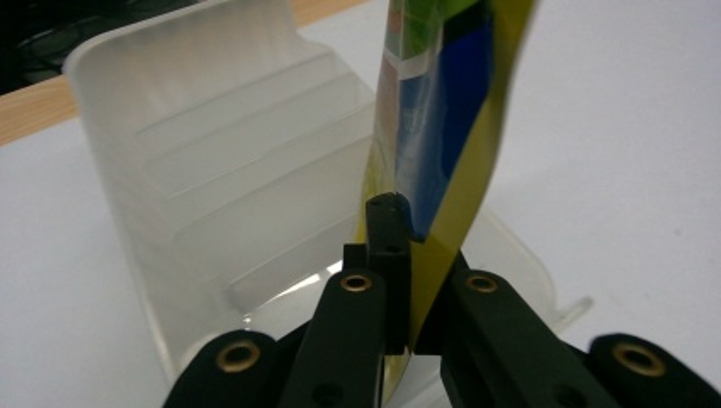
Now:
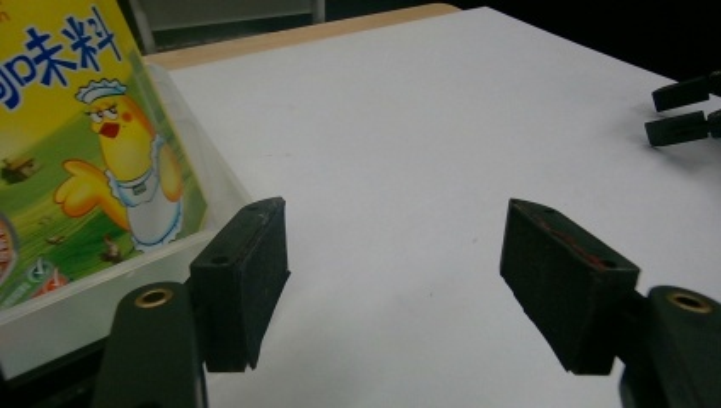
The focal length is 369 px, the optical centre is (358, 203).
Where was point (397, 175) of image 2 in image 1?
[576, 154]
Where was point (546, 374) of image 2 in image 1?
out of view
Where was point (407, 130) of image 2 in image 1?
[571, 94]
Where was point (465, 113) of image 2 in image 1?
[630, 66]
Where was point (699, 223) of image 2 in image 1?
out of view
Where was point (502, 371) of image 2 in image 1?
out of view
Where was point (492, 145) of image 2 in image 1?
[671, 109]
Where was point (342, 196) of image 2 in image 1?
[526, 182]
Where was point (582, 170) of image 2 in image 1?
out of view
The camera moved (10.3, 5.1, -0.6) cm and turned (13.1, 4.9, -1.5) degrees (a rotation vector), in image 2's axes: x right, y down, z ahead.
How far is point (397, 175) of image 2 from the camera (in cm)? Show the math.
In image 1: (576, 154)
Lens distortion: small
Corrected for the turn = (576, 154) rotated by (-13.1, -4.9, 1.5) degrees = (535, 244)
Disparity in x = 535 - 397 = 138 px
Pixels from centre = 535 - 358 = 177 px
Depth = (focal length × move right - pixels from centre × move ahead) / disparity = (369 × 10.3 - 177 × (-0.6)) / 138 = (3800.7 - (-106.2)) / 138 = 3906.9 / 138 = 28.3 cm
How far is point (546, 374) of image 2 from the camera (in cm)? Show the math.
In image 1: out of view, so can't triangulate
Depth by eye ≈ 18.0 cm
